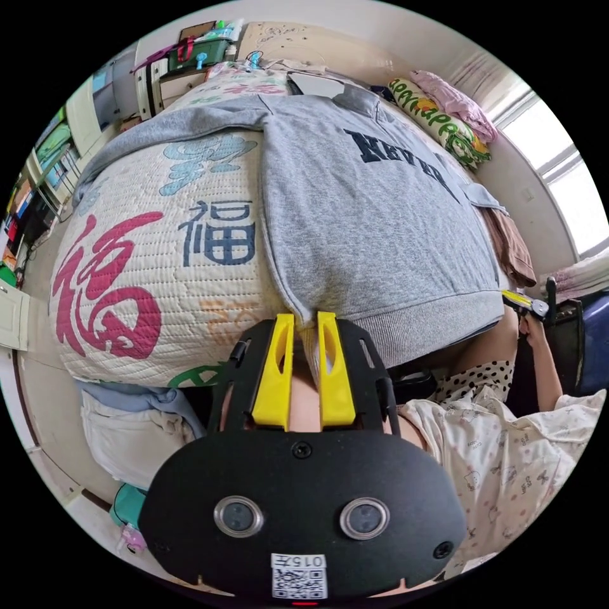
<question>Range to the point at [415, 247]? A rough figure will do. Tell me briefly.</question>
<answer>It's roughly 20 centimeters from the lens.</answer>
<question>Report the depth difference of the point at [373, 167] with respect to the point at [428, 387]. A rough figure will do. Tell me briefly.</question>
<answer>I'd say -15 centimeters.</answer>
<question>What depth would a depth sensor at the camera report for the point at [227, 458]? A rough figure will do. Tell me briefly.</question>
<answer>4 centimeters, roughly.</answer>
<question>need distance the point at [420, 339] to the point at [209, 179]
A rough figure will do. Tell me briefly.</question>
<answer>Estimated: 32 centimeters.</answer>
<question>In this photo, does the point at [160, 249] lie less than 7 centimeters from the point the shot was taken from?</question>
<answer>no</answer>
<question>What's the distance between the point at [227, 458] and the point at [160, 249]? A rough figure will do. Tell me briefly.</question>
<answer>Estimated: 17 centimeters.</answer>
